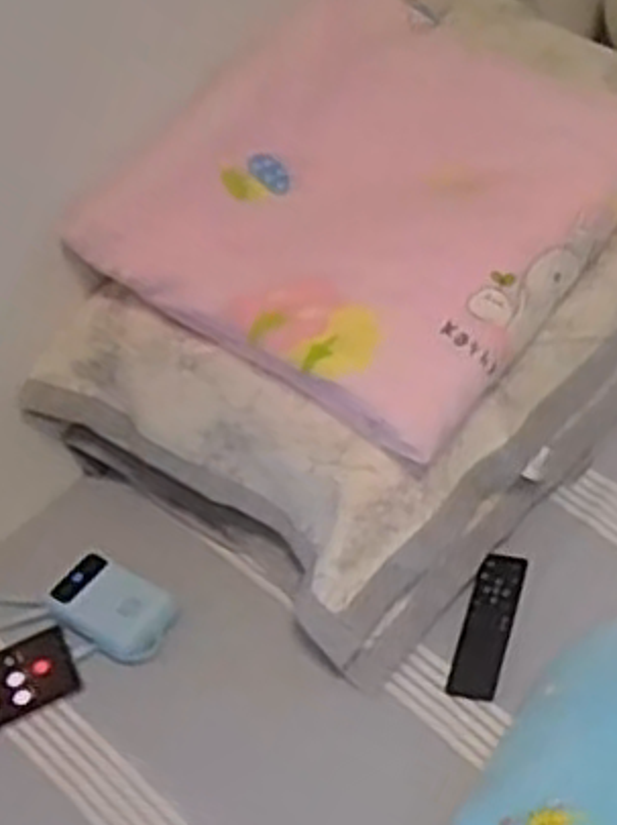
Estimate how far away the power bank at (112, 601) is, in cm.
111.3
